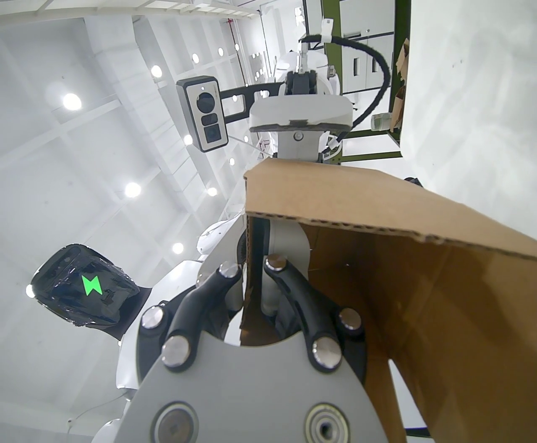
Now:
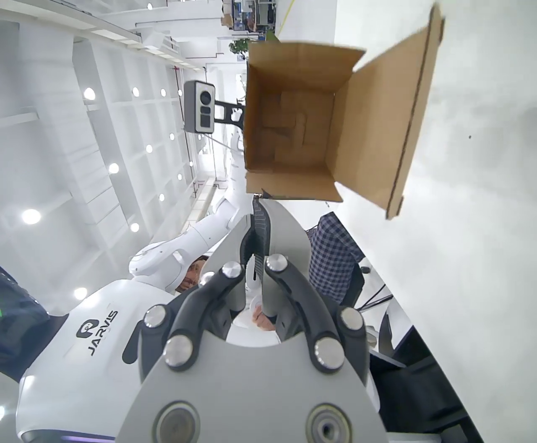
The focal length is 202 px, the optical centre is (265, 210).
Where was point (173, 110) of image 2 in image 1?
[233, 68]
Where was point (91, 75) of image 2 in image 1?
[154, 52]
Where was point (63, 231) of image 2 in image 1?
[159, 199]
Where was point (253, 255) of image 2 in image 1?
moved
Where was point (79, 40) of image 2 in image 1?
[137, 18]
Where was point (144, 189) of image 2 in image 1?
[216, 156]
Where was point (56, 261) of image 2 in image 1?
[157, 223]
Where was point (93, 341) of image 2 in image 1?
hidden
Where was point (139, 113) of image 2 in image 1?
hidden
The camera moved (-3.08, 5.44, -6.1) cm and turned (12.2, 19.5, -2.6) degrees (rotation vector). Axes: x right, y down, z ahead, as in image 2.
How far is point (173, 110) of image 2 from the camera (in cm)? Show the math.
Same point in image 1: (233, 68)
Lens distortion: small
Without the rotation = (233, 68) rotated by (-12.2, -19.5, 2.6) degrees = (170, 111)
Disparity in x = 170 - 173 = -3 px, too small to triangulate
Depth by eye ≈ 575.9 cm
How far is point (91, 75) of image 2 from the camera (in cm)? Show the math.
Same point in image 1: (154, 52)
Lens distortion: too large to triangulate
Depth by eye ≈ 338.1 cm
